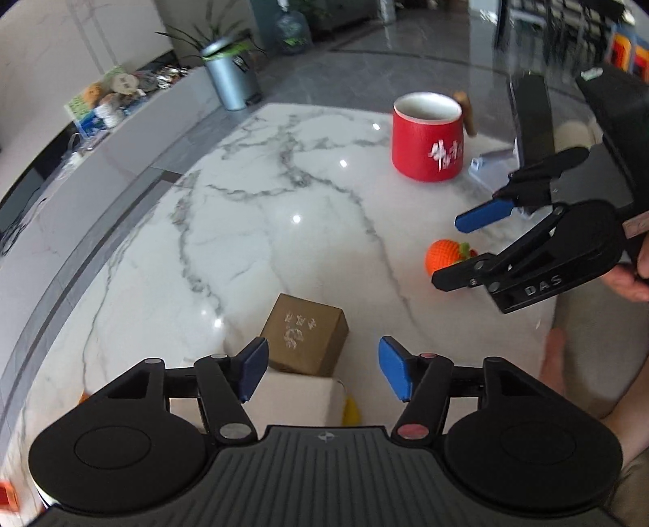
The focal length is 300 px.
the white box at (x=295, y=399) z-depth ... 0.197 m.
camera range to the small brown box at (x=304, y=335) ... 0.230 m.
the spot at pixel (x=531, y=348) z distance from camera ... 0.225 m.
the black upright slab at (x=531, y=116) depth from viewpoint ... 0.226 m.
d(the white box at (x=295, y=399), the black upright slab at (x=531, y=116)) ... 0.339 m.
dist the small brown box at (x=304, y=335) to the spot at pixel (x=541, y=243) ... 0.178 m.
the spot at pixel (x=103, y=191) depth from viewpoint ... 1.213 m.
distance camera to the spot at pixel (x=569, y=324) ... 0.247 m.
